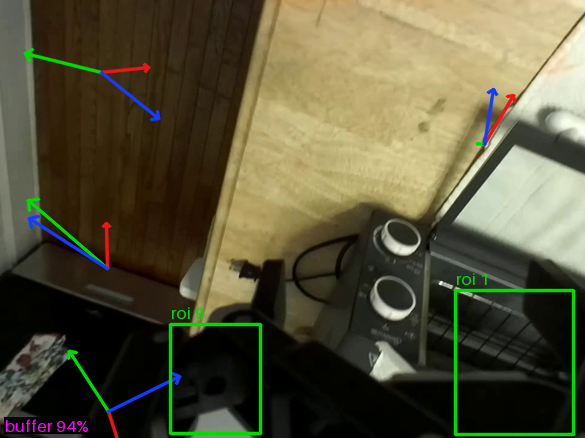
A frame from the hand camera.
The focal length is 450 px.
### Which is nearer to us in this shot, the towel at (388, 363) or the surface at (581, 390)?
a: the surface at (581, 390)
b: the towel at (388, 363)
a

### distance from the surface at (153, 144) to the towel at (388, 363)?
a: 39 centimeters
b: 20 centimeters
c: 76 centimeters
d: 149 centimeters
d

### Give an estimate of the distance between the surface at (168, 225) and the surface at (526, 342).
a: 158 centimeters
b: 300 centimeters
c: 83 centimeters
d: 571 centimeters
a

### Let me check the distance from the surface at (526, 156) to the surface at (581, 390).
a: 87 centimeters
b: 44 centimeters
b

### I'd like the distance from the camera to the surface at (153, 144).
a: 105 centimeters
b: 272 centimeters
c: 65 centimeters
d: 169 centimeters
d

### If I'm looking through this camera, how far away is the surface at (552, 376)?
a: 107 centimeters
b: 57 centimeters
b

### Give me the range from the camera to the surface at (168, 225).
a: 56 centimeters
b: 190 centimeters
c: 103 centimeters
b

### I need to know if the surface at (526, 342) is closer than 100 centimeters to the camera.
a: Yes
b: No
a

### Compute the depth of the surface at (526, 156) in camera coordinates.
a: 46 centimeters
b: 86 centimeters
a

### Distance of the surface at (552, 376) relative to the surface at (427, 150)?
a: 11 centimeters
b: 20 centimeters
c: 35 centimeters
c

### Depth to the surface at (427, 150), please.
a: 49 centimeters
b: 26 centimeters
a

